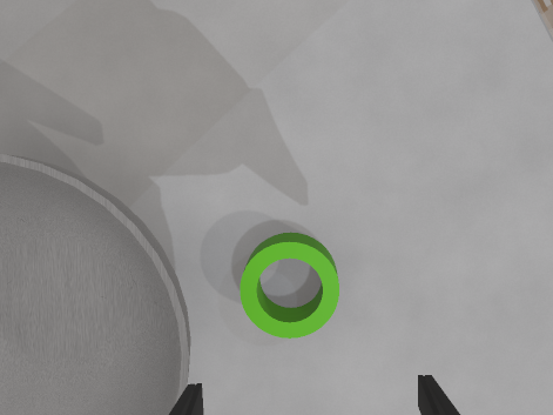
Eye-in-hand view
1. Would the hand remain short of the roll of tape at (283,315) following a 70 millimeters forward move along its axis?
yep
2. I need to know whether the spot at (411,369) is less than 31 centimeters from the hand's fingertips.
yep
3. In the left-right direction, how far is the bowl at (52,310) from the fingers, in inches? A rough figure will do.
left: 5 inches
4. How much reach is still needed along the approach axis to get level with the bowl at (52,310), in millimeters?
111 millimeters
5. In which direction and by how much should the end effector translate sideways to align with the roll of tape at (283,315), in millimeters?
left: 12 millimeters
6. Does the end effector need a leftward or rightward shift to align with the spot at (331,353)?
right
